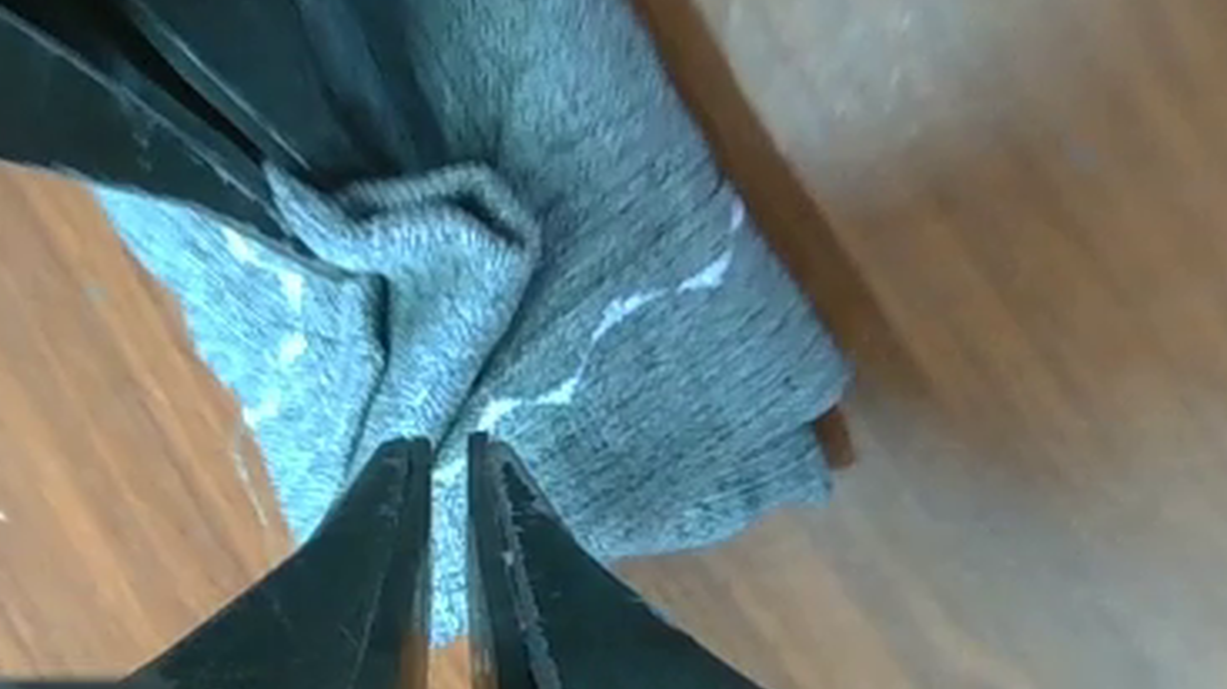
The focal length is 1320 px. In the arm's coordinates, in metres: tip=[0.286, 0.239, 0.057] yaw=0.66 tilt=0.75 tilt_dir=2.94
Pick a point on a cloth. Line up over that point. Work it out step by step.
Cloth: at (566, 289)
Where the gripper would land: (525, 407)
Error right in the image: about 0.003 m
Error up in the image: about 0.015 m
Image right, in the arm's axes = (cos(yaw), sin(yaw)) = (cos(0.66), sin(0.66)) = (0.790, 0.613)
Image up, in the arm's axes = (-sin(yaw), cos(yaw)) = (-0.613, 0.790)
Move = error right * image right + error up * image up = 0.003 * (0.790, 0.613) + 0.015 * (-0.613, 0.790) = (-0.007, 0.014) m
New position = tip + move = (0.286, 0.239) + (-0.007, 0.014) = (0.279, 0.253) m
Distance to move = sqrt((-0.007)^2 + 0.014^2) = 0.016 m
Lined up already (within 0.02 m)? 0.016 < 0.02, so yes
